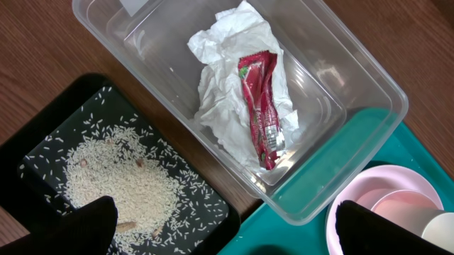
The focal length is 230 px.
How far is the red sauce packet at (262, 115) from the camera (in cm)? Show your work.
Real span ~ 13.8 cm
Endpoints: (257, 53), (267, 169)
Span in pixels = sqrt((267 - 257)**2 + (169 - 53)**2) = 116 px
Depth = focal length * real span / span in pixels = 230 * 13.8 / 116 = 27.4 cm
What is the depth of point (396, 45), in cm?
36.2
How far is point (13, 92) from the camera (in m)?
0.30
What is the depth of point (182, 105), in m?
0.32
